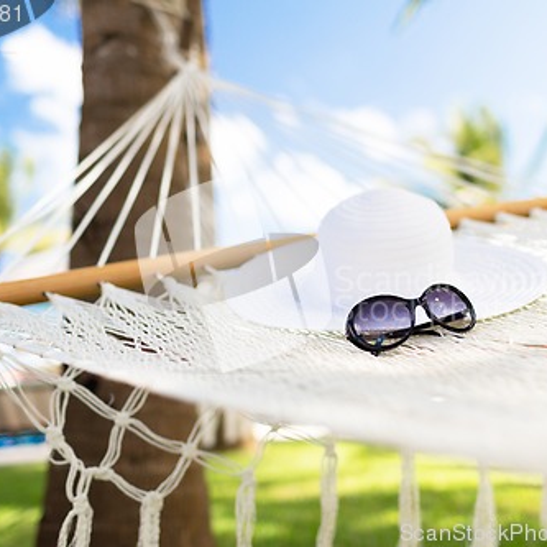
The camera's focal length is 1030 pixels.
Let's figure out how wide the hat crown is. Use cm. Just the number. 15.8
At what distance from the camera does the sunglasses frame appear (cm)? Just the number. 114.6
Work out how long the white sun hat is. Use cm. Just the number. 39.4
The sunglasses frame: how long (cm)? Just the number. 14.2
